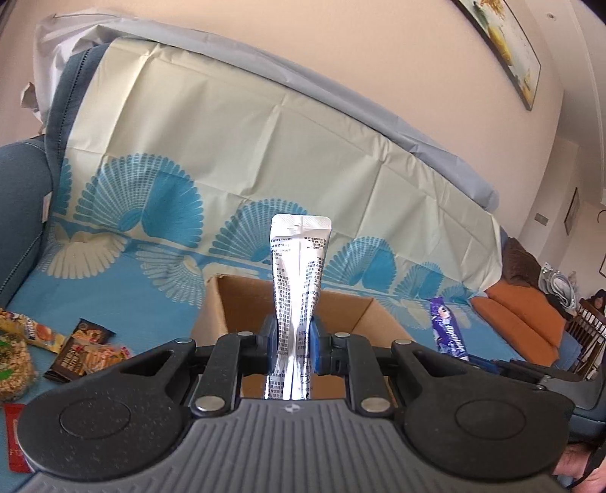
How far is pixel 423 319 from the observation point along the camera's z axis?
0.79 m

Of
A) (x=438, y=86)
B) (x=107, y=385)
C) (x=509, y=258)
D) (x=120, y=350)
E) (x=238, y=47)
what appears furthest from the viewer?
(x=509, y=258)

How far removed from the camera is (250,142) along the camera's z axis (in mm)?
542

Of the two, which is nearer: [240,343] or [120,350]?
[240,343]

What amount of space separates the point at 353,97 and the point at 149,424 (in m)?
0.81

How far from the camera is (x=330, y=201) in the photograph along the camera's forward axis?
0.67 metres

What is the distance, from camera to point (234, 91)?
19.50 inches

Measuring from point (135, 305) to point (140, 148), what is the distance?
28.5 cm

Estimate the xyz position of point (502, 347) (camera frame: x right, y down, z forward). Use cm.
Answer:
(81.8, 36.7, 84.6)

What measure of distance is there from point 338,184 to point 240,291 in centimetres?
41.7

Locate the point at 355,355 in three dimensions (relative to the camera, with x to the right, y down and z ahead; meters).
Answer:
(0.019, 0.032, 0.084)

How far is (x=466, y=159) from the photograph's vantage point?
3.384 feet

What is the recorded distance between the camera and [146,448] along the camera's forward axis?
0.137ft

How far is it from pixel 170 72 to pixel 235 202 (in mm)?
308

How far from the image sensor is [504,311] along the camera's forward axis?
39.96 inches

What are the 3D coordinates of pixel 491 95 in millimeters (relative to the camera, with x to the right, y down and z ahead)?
(941, -760, 945)

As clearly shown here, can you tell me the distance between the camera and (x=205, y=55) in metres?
0.45

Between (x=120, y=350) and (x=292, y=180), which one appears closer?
(x=120, y=350)

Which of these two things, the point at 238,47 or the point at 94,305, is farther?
the point at 238,47

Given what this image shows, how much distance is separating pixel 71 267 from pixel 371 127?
0.76 metres

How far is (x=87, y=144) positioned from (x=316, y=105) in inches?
19.53

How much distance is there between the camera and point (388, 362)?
0.09 m

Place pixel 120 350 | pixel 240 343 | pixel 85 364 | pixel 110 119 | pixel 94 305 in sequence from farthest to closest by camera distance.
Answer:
1. pixel 110 119
2. pixel 94 305
3. pixel 120 350
4. pixel 85 364
5. pixel 240 343
